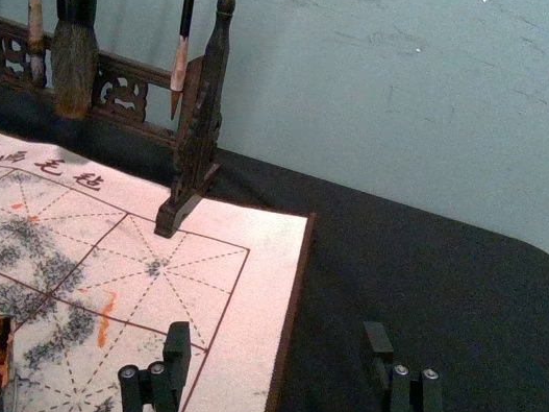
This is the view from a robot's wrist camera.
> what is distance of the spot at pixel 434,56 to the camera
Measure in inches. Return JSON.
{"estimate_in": 14.9}
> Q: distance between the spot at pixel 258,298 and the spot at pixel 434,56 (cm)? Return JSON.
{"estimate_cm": 27.4}
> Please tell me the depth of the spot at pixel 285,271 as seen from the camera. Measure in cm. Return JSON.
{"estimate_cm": 30.4}
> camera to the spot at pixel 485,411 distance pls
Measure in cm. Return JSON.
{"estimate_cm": 25.0}
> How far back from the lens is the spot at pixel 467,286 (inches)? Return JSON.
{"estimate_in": 13.8}
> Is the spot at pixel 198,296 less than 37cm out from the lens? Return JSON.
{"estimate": true}
